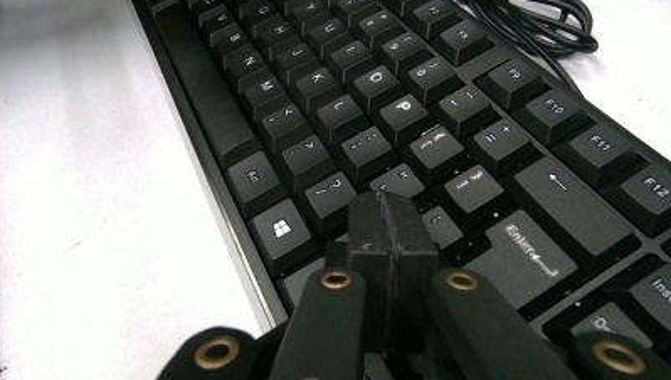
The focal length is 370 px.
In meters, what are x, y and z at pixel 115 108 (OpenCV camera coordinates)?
(-0.111, -0.041, 0.184)

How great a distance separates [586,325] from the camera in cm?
8.9

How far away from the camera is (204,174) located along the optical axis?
0.463ft

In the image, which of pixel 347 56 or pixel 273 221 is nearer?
pixel 273 221

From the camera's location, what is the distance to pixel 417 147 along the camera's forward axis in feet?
0.402

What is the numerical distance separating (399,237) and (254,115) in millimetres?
92

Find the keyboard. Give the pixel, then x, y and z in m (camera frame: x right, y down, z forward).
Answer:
(380, 118), at (0.016, -0.026, 0.132)

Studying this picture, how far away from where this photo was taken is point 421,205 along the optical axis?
0.378 ft

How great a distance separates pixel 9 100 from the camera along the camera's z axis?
0.659 feet

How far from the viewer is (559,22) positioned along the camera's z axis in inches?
6.21

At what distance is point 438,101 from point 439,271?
81 millimetres

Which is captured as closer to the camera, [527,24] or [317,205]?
[317,205]

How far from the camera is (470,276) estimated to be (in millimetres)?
69

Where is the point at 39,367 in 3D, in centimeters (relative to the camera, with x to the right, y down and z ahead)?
(-10.1, 6.1, 12.5)

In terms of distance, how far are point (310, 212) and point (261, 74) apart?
0.068 meters

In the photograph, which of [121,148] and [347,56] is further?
[121,148]

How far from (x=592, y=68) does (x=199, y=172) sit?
0.174 meters

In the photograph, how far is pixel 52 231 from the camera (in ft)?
0.500
